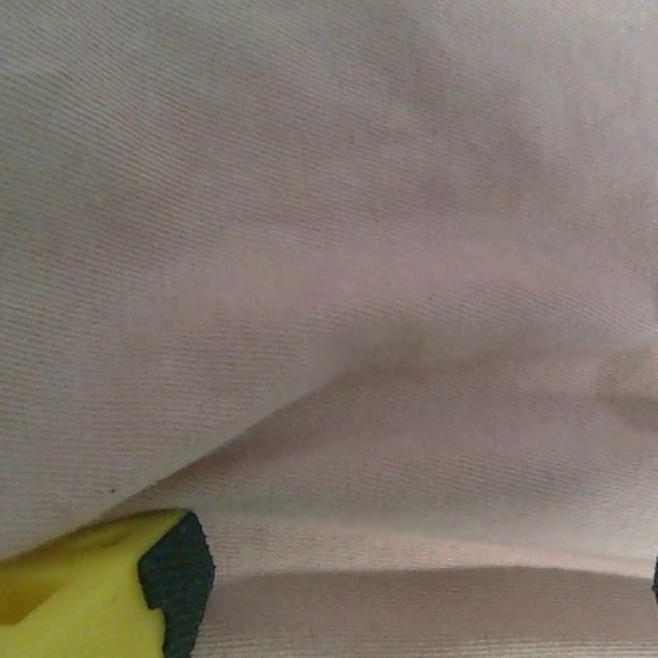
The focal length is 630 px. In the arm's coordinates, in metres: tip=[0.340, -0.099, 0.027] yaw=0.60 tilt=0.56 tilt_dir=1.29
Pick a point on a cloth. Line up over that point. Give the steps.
Cloth: pixel (445, 255)
Spot straight below the gripper: (404, 520)
Error right in the image ~ 0.009 m
Error up in the image ~ 0.043 m
Image right, in the arm's axes = (cos(yaw), sin(yaw)) = (cos(0.60), sin(0.60)) = (0.825, 0.565)
Image up, in the arm's axes = (-sin(yaw), cos(yaw)) = (-0.565, 0.825)
Move = error right * image right + error up * image up = 0.009 * (0.825, 0.565) + 0.043 * (-0.565, 0.825) = (-0.017, 0.041) m
Goal = tip + move = (0.340, -0.099) + (-0.017, 0.041) = (0.323, -0.058) m
Distance to move = sqrt((-0.017)**2 + 0.041**2) = 0.044 m
Lined up before the move (within 0.02 m)? 0.044 >= 0.02, so no
